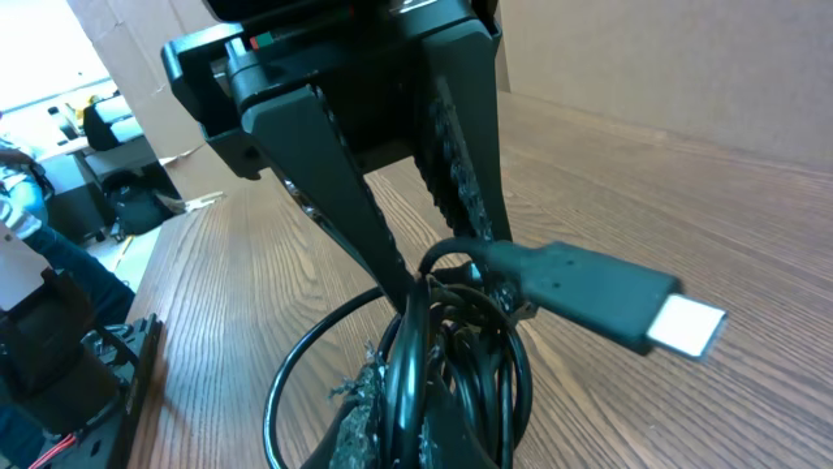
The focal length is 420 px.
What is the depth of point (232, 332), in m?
0.486
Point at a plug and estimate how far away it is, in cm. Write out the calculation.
Location: (617, 297)
Edges: (584, 326), (616, 259)
Span in pixels = sqrt((616 - 584)^2 + (326 - 259)^2) = 74 px
Actual span: about 1.5 cm
Depth = focal length * actual span / span in pixels = 420 * 1.5 / 74 = 8.5 cm
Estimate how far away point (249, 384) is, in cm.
40.8
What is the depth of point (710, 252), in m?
0.394
